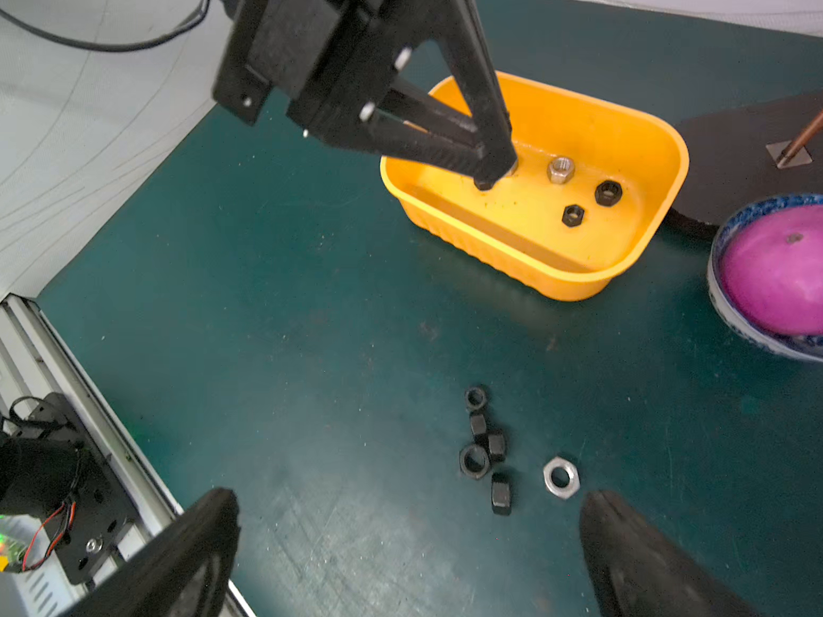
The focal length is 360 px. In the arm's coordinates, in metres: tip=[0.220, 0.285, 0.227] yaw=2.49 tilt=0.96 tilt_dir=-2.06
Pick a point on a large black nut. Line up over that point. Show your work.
Large black nut: at (499, 484)
Going straight down, the gripper lands at: (463, 510)
Offset right in the picture ≈ 0.029 m
Offset up in the picture ≈ 0.016 m
Picture right, in the arm's axes = (cos(yaw), sin(yaw)) = (cos(2.49), sin(2.49)) = (-0.795, 0.606)
Picture up, in the arm's axes = (-sin(yaw), cos(yaw)) = (-0.606, -0.795)
Move = offset right · picture right + offset up · picture up = 0.029 · (-0.795, 0.606) + 0.016 · (-0.606, -0.795) = (-0.033, 0.005) m
Goal = tip + move = (0.220, 0.285) + (-0.033, 0.005) = (0.187, 0.290) m
Length of the move = √((-0.033)² + 0.005²) = 0.033 m
Lined up before the move (within 0.02 m)? 0.033 ≥ 0.02, so no
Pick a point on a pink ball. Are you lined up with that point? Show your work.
Pink ball: at (812, 267)
Going straight down, the gripper lands at: (463, 510)
Offset right in the picture ≈ 0.230 m
Offset up in the picture ≈ 0.126 m
Picture right, in the arm's axes = (cos(yaw), sin(yaw)) = (cos(2.49), sin(2.49)) = (-0.795, 0.606)
Picture up, in the arm's axes = (-sin(yaw), cos(yaw)) = (-0.606, -0.795)
Move = offset right · picture right + offset up · picture up = 0.230 · (-0.795, 0.606) + 0.126 · (-0.606, -0.795) = (-0.259, 0.039) m
Goal = tip + move = (0.220, 0.285) + (-0.259, 0.039) = (-0.039, 0.324) m
Length of the move = √((-0.259)² + 0.039²) = 0.262 m
Lined up (within 0.02 m)? 0.262 ≥ 0.02, so no
